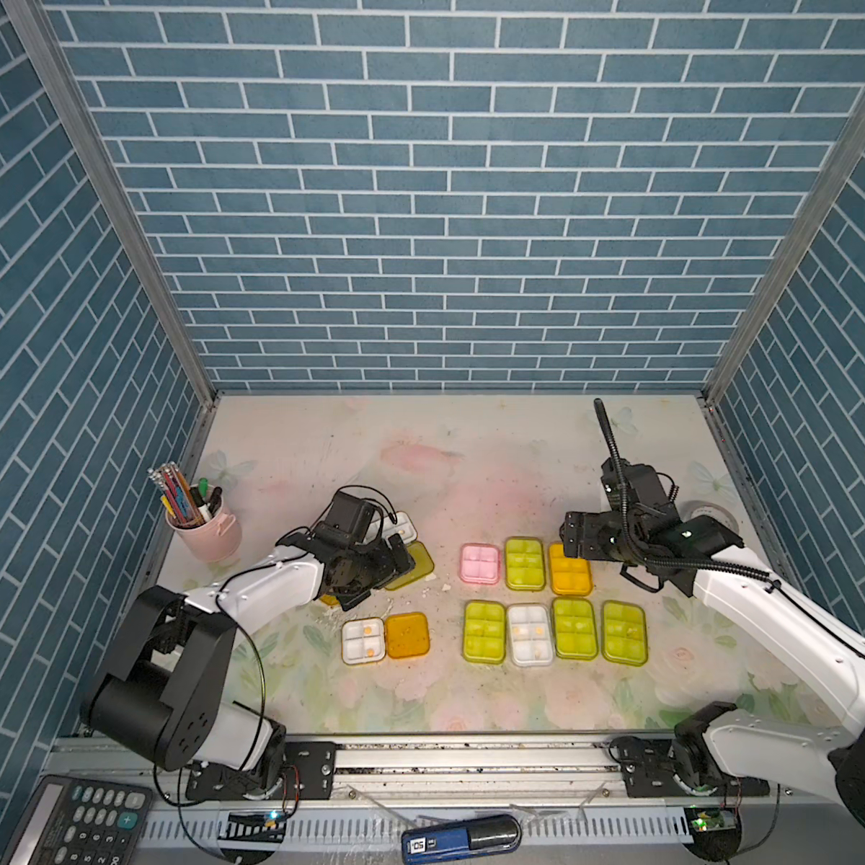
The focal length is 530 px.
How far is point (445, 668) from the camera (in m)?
0.85
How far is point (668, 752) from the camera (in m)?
0.76
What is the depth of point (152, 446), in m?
1.04
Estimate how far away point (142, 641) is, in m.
0.45
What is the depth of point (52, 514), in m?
0.78
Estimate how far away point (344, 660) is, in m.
0.85
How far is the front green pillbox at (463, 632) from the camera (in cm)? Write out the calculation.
Edge pixels: (463, 604), (463, 661)
Real span ≈ 9.1 cm
Apparent span = 661 - 604 = 57 px
Distance = focal length * real span / apparent span = 530 * 9.1 / 57 = 84.6 cm
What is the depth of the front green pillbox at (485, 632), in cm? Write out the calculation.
Edge pixels: (485, 600), (485, 665)
Real span ≈ 10.4 cm
Apparent span = 665 - 600 = 65 px
Distance = focal length * real span / apparent span = 530 * 10.4 / 65 = 84.8 cm
